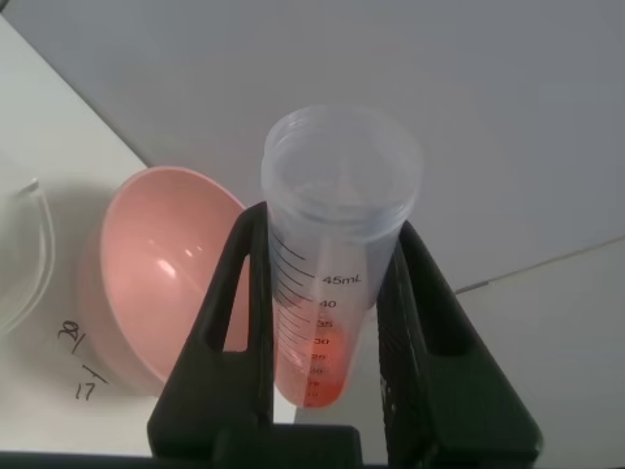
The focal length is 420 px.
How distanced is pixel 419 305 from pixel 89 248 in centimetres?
19.2

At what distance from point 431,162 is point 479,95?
5.6 centimetres

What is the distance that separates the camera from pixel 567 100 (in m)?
0.287

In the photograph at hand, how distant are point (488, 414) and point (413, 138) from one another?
26.6cm

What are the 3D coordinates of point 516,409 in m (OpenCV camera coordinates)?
(0.033, 0.029, 0.071)

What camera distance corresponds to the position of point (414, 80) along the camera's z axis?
287 mm

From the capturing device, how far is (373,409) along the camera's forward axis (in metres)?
0.544

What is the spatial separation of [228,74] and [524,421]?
0.283m

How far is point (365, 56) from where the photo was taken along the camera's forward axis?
0.281m

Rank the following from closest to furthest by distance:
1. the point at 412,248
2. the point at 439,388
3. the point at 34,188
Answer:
1. the point at 439,388
2. the point at 412,248
3. the point at 34,188

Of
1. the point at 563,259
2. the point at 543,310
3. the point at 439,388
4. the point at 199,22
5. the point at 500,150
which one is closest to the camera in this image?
the point at 439,388

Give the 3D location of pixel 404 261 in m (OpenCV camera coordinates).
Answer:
(0.022, 0.006, 0.104)

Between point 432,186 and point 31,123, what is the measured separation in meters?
0.291

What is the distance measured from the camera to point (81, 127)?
0.992ft

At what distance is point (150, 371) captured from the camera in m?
0.195

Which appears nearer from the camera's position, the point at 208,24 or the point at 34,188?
the point at 34,188

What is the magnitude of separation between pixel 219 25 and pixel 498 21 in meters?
0.174

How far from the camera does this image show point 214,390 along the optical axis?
0.072 meters

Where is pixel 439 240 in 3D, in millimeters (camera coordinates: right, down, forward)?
(108, 5, 368)

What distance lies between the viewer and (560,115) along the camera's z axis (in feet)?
0.963

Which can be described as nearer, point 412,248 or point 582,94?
point 412,248

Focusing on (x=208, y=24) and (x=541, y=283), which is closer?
(x=208, y=24)

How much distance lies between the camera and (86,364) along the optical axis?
0.241m
